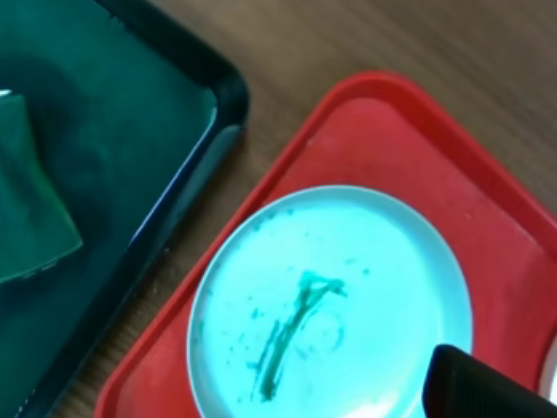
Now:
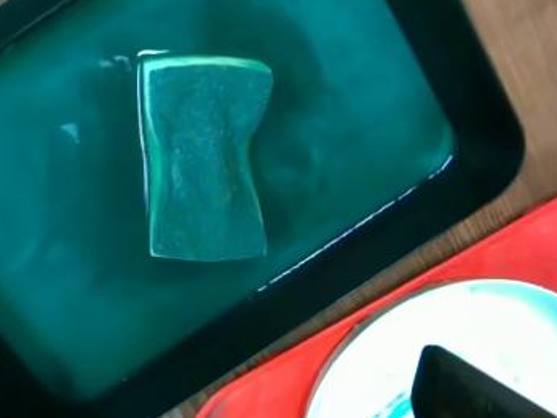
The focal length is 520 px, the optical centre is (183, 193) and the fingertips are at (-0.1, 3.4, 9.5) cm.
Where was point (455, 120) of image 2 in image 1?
[205, 83]
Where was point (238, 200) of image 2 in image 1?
[39, 211]
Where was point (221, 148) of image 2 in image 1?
[4, 174]
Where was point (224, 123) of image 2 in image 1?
out of view
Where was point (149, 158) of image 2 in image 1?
out of view
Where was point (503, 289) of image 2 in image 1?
[314, 199]
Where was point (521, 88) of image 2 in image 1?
[248, 42]
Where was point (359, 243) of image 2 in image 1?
[169, 208]
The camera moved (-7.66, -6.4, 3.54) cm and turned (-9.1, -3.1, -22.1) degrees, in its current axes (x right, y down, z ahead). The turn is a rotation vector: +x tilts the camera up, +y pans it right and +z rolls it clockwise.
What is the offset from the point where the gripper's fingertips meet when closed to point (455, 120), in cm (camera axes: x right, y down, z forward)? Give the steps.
Same point in image 1: (205, 83)
Lens distortion: small
With the camera's turn undone = (205, 83) rotated by (9.1, 3.1, 22.1) degrees = (293, 17)
Shift in x = 293 - 455 = -162 px
Pixels from centre = 293 - 183 = 110 px
Depth = (focal length * move right - pixels from centre * move ahead) / shift = (520 * (-7.66) - 110 * 3.54) / (-162) = (-3983.2 - 389.4) / (-162) = -4372.6 / (-162) = 27.0 cm
Right of the camera ≈ 14.3 cm
Down from the camera ≈ -3.8 cm
Offset = (right, down, depth) - fingertips = (14.3, -3.8, 27.0) - (-0.1, 3.4, 9.5) = (14.4, -7.2, 17.5) cm
Is that point where the fingertips would close? no
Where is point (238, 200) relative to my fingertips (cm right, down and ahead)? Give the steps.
Same point in image 1: (39, 211)
Lens distortion: small
With the camera's turn undone = (39, 211) rotated by (9.1, 3.1, 22.1) degrees = (86, 80)
Shift in x = 86 - 238 = -152 px
Pixels from centre = 86 - 183 = -97 px
Depth = (focal length * move right - pixels from centre * move ahead) / shift = (520 * (-7.66) - (-97) * 3.54) / (-152) = (-3983.2 - (-343.38)) / (-152) = -3639.82 / (-152) = 23.9 cm
Right of the camera = (x - centre x) * depth / focal length = (238 - 183) * 23.9 / 520 = 2.5 cm
Down from the camera = (y - centre y) * depth / focal length = (200 - 193) * 23.9 / 520 = 0.3 cm
Offset = (right, down, depth) - fingertips = (2.5, 0.3, 23.9) - (-0.1, 3.4, 9.5) = (2.6, -3.1, 14.4) cm
Is that point where the fingertips would close? no
